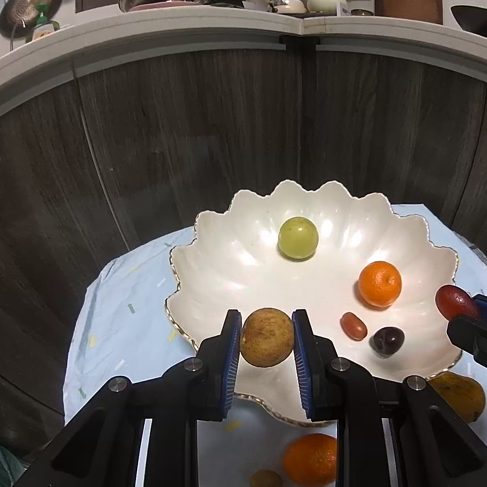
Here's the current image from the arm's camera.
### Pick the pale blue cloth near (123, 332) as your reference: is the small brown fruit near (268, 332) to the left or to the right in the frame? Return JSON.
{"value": "right"}

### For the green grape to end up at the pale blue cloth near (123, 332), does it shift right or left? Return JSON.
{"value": "left"}

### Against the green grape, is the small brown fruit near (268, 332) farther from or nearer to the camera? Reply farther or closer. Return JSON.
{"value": "closer"}

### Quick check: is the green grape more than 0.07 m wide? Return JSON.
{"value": false}

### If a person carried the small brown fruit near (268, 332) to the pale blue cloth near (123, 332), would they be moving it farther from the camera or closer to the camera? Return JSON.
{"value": "farther"}

